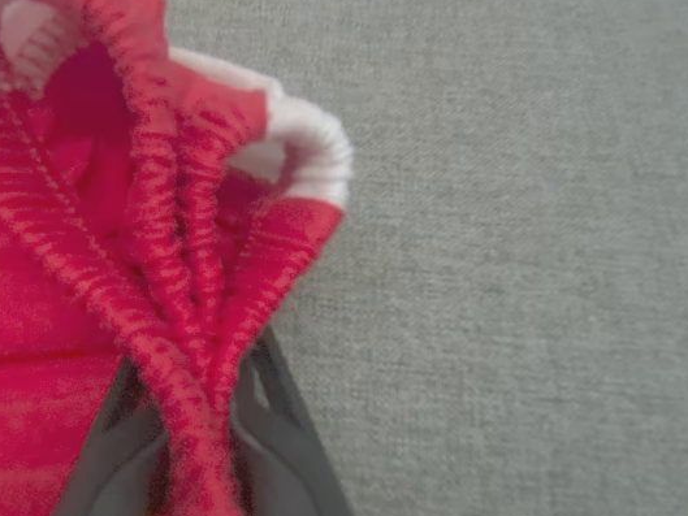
Question: Estimate how far from the lens the elastic waistband near (171,302) is. I need it in m. Reply in plain English.
Answer: 0.085 meters, roughly.

Question: Depth to pixel (540,96), please. I need it in m. Reply in plain English.
Answer: It's roughly 0.150 meters from the lens.

Question: quick check: pixel (159,272) or pixel (384,317) closer to cam? Reply in plain English.
Answer: It's pixel (159,272).

Question: Is pixel (180,358) at less than 0.17 meters from the camera? Yes or no?
Answer: yes

Question: Can you tell how far pixel (438,296) is from the camera? I need it in m. Reply in plain English.
Answer: Its depth is about 0.120 meters.

Question: What distance is there between pixel (384,317) and the elastic waistband near (171,302)? I need it in m. Reply in plain English.
Answer: About 0.044 meters, straight-line.

Question: From where this photo was taken, how far away is pixel (528,471)? I need it in m. Reply in plain English.
Answer: Pixel (528,471) sits about 0.107 meters away.

